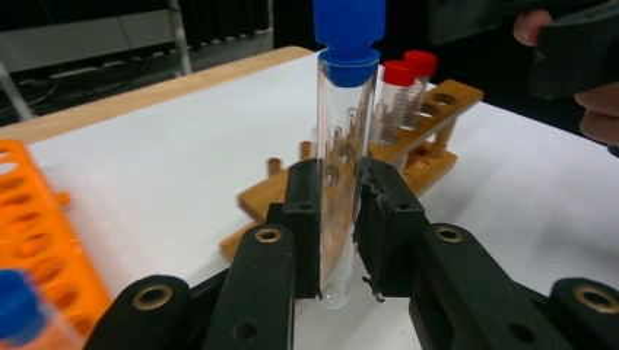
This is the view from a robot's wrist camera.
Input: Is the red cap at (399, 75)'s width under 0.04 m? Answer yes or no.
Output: yes
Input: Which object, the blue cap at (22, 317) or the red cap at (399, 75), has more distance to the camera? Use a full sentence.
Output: Out of the blue cap at (22, 317) and the red cap at (399, 75), the one further from the camera is the red cap.
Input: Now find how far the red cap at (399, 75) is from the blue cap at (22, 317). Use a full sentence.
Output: A string stretched from the blue cap at (22, 317) to the red cap at (399, 75) would measure 0.193 m.
